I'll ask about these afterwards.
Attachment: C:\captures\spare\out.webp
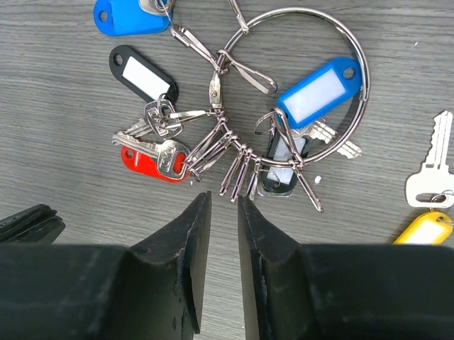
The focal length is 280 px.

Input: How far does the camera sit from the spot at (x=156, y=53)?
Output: 6.4 inches
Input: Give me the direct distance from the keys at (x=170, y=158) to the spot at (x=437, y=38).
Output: 6.1 inches
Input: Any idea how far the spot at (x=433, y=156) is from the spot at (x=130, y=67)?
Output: 7.0 inches
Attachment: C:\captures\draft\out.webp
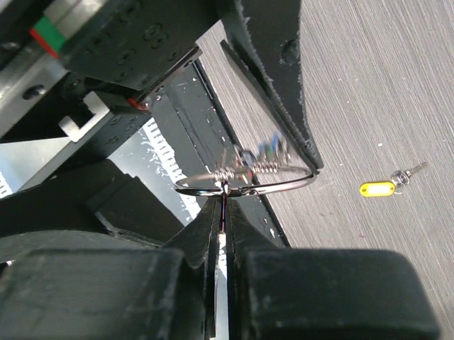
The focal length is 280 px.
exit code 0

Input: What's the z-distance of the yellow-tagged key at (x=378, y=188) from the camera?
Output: 16.6 inches
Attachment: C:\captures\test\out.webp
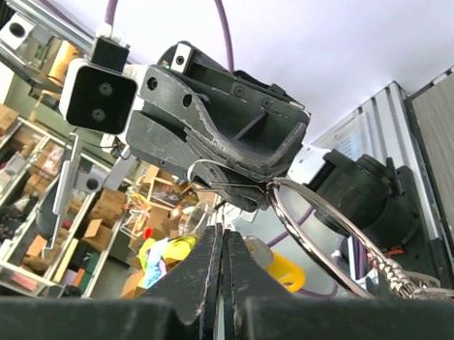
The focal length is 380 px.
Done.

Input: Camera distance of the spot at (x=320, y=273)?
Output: 22.0 inches
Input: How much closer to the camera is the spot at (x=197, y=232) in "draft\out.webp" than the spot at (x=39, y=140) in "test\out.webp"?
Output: 144.9 inches
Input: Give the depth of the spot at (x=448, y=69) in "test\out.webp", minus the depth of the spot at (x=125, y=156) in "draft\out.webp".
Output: 4.6 inches
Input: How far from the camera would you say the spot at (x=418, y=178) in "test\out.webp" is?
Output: 19.8 inches
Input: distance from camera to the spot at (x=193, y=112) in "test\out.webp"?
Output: 7.8 inches
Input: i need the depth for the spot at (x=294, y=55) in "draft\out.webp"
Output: 3.7 inches
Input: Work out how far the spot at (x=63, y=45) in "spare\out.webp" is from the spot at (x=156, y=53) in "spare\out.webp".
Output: 2.5 inches
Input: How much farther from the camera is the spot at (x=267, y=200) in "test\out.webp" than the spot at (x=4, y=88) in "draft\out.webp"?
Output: 3.2 inches
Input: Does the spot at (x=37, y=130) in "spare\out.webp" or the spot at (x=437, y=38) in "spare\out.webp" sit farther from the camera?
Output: The spot at (x=37, y=130) in "spare\out.webp"
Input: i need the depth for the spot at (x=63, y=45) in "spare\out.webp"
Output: 6.9 inches
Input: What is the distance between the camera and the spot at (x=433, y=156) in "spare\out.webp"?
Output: 5.8 inches
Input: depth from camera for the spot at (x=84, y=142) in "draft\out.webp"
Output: 4.4 inches
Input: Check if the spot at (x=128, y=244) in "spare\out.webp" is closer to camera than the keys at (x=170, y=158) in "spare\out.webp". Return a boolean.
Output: False
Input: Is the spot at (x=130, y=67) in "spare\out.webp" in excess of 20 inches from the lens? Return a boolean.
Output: False
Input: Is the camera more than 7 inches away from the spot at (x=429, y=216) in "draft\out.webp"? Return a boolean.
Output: True
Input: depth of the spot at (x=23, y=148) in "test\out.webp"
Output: 145.7 inches
